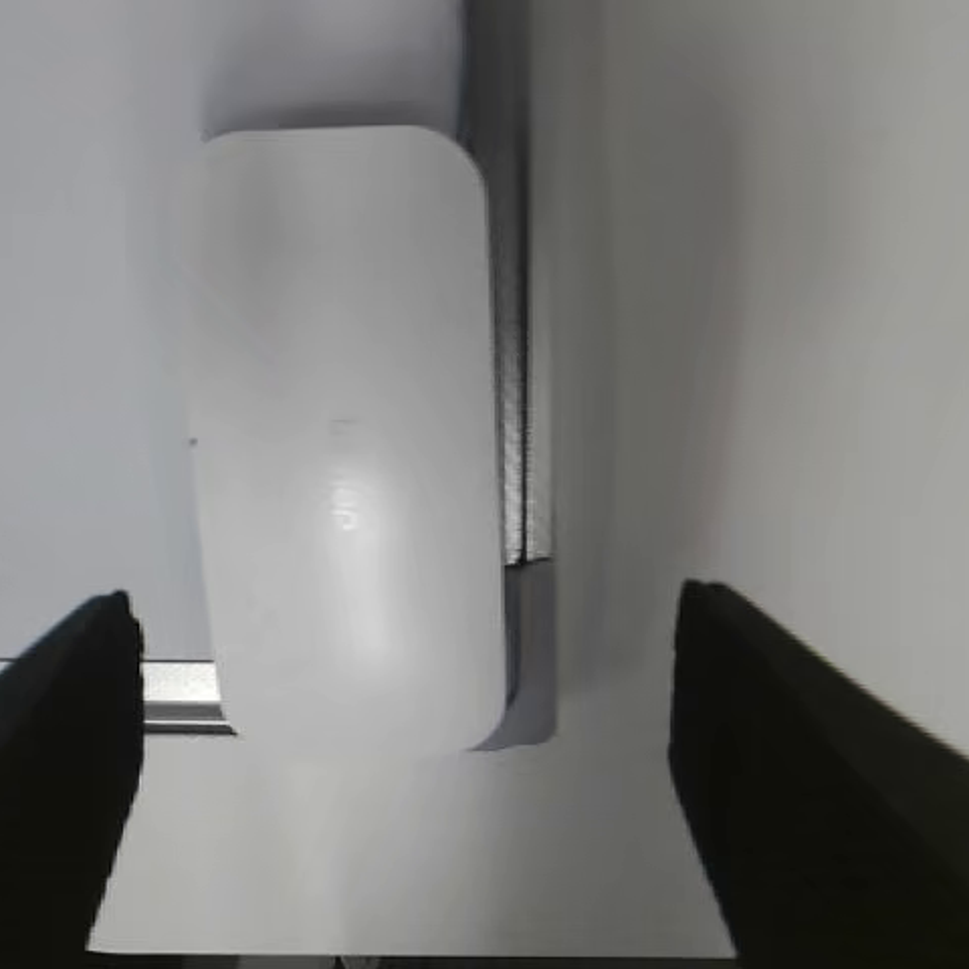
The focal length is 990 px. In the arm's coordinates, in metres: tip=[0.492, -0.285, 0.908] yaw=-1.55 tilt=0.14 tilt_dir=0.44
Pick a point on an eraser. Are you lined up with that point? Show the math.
Eraser: at (338, 435)
Going straight down, the gripper lands at: (419, 440)
Error right in the picture ~ -0.017 m
Error up in the picture ~ 0.000 m
Picture right, in the arm's axes = (cos(yaw), sin(yaw)) = (cos(-1.55), sin(-1.55)) = (0.021, -1.000)
Picture up, in the arm's axes = (-sin(yaw), cos(yaw)) = (1.000, 0.021)
Move = error right * picture right + error up * picture up = -0.017 * (0.021, -1.000) + 0.000 * (1.000, 0.021) = (0.000, 0.017) m
New position = tip + move = (0.492, -0.285) + (0.000, 0.017) = (0.492, -0.268) m
Distance to move = sqrt(0.000**2 + 0.017**2) = 0.017 m
Lined up (within 0.02 m)? 0.017 < 0.02, so yes
